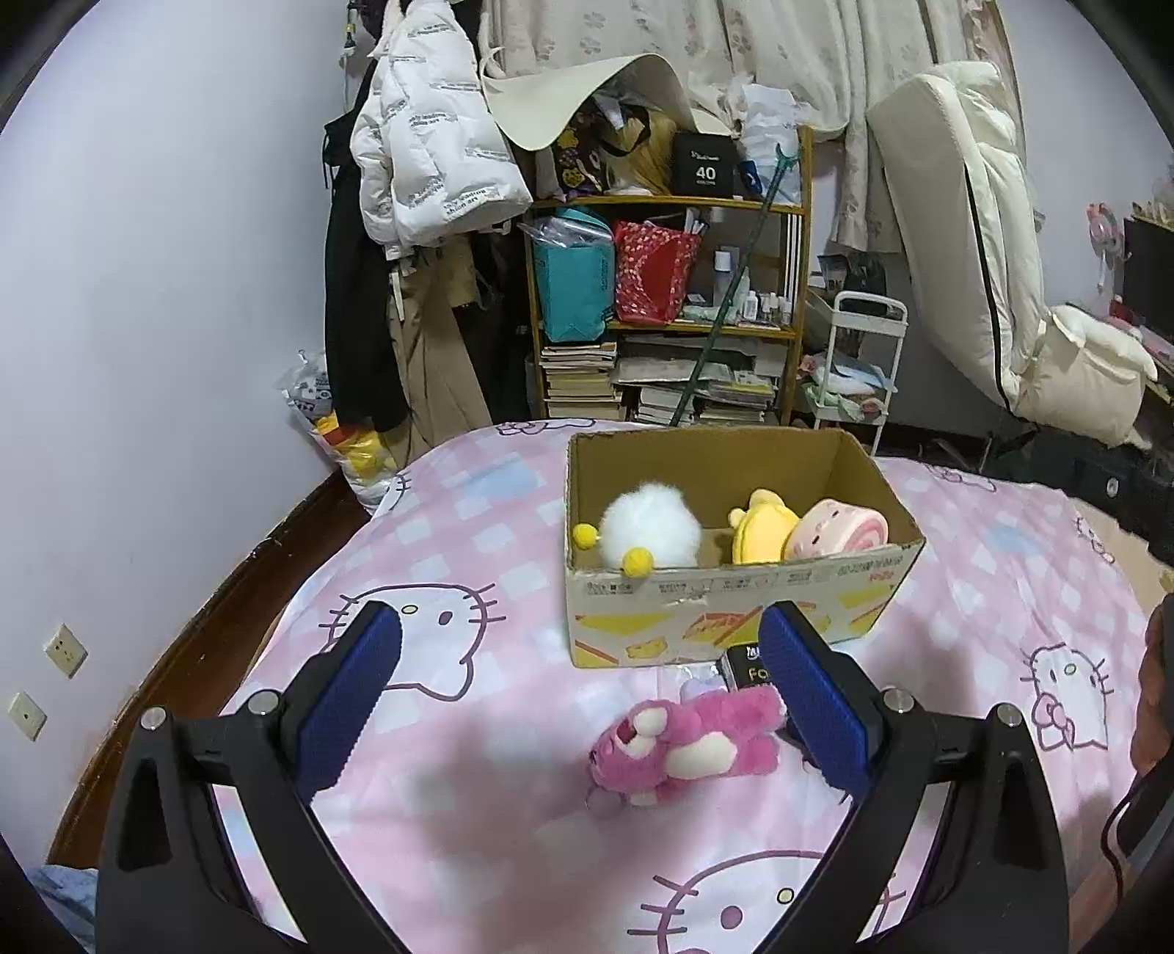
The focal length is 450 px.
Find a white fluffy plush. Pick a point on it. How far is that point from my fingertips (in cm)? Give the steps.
Where the fingertips would meet: at (580, 596), depth ≈ 13.1 cm
White fluffy plush: at (650, 518), depth ≈ 24.5 cm
Forward = object depth − fingertip depth = 24.5 − 13.1 = 11.4 cm
Right of the fingertips ≈ 3.8 cm
Down from the fingertips ≈ -1.3 cm
Distance = √(forward² + right² + down²) = √(11.4² + 3.8² + (-1.3)²) = 12.1 cm
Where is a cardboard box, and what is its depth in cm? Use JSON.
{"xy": [662, 617], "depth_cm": 26.2}
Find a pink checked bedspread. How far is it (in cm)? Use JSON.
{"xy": [458, 816], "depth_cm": 21.2}
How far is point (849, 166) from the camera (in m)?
0.842
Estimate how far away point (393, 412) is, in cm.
105.6
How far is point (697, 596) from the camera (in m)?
0.250
